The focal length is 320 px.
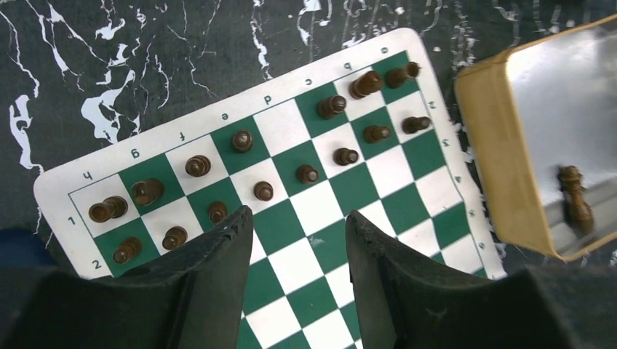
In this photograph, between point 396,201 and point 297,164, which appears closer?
point 297,164

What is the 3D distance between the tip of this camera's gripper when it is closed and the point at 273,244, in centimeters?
12.1

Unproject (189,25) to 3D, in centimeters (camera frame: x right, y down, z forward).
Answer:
(-8.7, -11.7, 24.0)

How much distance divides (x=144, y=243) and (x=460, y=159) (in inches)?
11.20

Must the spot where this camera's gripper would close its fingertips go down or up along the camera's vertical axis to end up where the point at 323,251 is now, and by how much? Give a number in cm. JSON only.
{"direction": "down", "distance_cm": 4.6}

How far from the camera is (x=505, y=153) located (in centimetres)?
26.3

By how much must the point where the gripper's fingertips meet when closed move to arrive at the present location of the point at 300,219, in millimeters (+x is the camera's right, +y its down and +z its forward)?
(1, 18, 117)

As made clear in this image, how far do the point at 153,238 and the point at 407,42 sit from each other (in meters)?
0.270

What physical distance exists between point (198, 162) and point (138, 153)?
61 millimetres

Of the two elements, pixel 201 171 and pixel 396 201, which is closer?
pixel 201 171

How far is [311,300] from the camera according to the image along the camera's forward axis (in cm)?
27.2

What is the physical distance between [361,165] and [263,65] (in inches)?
4.62

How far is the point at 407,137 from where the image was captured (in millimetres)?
282

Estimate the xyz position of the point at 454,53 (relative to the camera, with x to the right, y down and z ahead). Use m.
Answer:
(0.140, -0.115, 0.289)

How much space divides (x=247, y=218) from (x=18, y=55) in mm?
221

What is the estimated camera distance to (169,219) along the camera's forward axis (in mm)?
244

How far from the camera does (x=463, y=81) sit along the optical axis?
27.6 cm

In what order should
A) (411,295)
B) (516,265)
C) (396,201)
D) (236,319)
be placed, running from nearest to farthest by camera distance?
(411,295), (236,319), (396,201), (516,265)

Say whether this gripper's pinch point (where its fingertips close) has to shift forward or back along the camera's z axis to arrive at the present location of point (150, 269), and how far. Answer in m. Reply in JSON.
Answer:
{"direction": "back", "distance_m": 0.073}

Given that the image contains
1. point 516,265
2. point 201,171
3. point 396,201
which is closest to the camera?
point 201,171

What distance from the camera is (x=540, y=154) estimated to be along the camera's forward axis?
311mm

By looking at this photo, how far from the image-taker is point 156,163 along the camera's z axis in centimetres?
24.0

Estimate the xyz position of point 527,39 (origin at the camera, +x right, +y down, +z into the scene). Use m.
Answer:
(0.221, -0.136, 0.305)

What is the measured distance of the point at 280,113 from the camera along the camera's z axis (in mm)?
257

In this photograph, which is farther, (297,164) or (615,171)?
(615,171)

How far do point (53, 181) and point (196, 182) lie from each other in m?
0.101

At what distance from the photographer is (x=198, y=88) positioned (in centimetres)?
24.4
